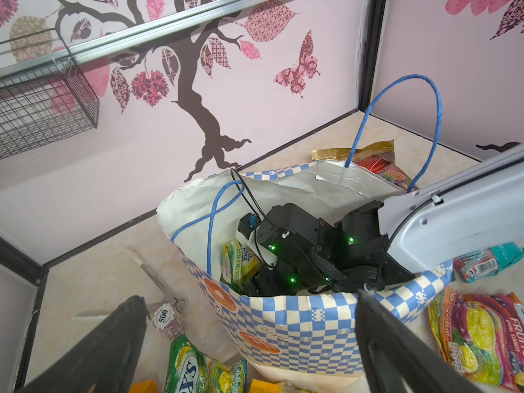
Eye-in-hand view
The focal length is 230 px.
The cream checkered paper bag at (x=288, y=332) is on the left or the right of the end effector? Reply in plain English.
right
On the wrist camera, does the arm need to shift up or down to be pointed dead at the cream checkered paper bag? Reply in plain English.
Down, as the camera sees it.
how much further forward from the jaw tips to the cream checkered paper bag
Reply in plain English.
The cream checkered paper bag: 5.8 cm.
